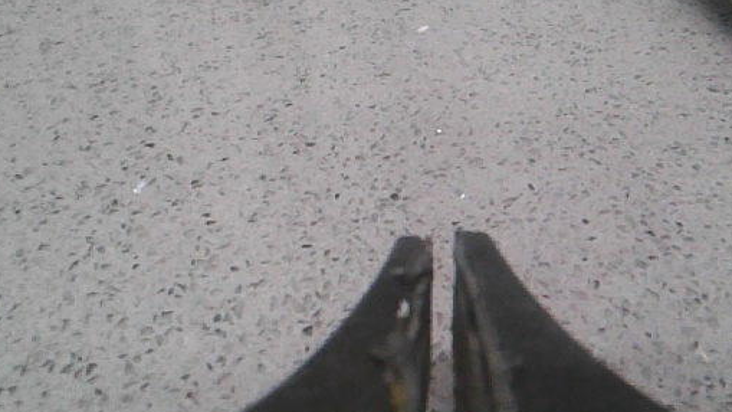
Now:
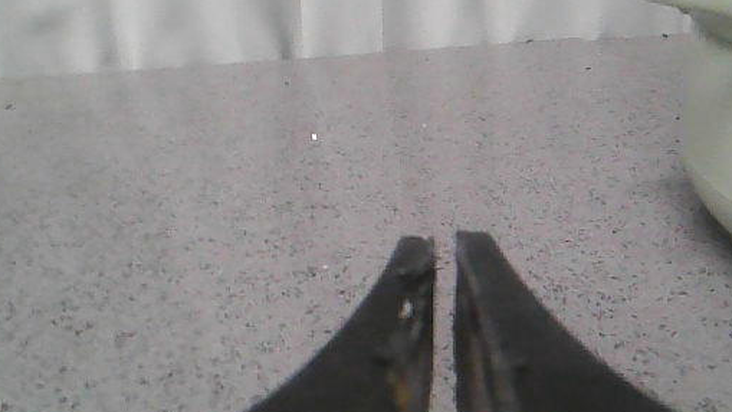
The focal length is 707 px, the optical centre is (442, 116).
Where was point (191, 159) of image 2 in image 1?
out of view
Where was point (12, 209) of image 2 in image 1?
out of view
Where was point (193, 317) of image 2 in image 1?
[128, 33]
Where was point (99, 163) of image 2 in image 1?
out of view
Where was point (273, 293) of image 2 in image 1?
[220, 17]
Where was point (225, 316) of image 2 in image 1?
[164, 34]
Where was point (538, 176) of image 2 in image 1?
out of view
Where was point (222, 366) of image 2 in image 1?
[159, 80]
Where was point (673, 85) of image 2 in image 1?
out of view
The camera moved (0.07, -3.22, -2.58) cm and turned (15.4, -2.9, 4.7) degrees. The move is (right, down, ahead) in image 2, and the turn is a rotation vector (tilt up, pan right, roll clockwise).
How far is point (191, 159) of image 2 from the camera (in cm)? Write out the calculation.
Match in image 1: out of view, so can't triangulate
Estimated depth ~ 45.4 cm
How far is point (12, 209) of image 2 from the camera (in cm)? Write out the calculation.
Match in image 1: out of view, so can't triangulate
Estimated depth ~ 40.0 cm
